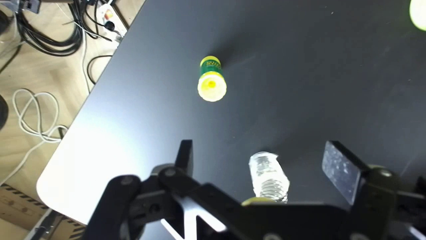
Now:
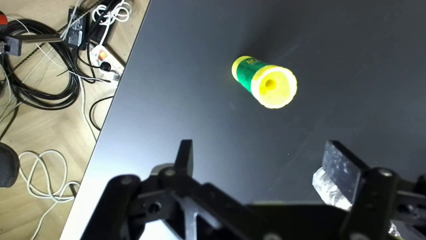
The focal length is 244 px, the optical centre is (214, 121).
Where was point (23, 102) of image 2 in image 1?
[26, 42]
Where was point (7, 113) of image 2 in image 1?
[10, 49]
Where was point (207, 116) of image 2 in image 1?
[176, 95]
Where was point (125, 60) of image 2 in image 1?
[129, 23]
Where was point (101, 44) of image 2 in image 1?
[109, 4]
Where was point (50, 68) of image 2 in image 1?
[57, 16]
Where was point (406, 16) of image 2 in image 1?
[342, 52]
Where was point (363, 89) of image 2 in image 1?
[300, 100]
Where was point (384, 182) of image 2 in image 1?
on the gripper
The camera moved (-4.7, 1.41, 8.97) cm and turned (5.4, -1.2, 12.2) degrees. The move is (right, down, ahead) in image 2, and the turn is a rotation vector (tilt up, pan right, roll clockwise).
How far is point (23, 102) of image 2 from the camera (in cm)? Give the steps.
Match in image 1: (26, 42)
Lens distortion: small
Without the rotation = (26, 42) rotated by (-5.4, 1.2, -12.2) degrees = (28, 107)
Shift in x = 28 - 23 = 5 px, too small to triangulate
Estimated depth ≈ 101.2 cm
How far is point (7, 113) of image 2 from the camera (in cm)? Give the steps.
Match in image 1: (10, 49)
Lens distortion: small
Without the rotation = (10, 49) rotated by (-5.4, 1.2, -12.2) degrees = (14, 117)
Shift in x = 14 - 7 = 7 px, too small to triangulate
Estimated depth ≈ 102.8 cm
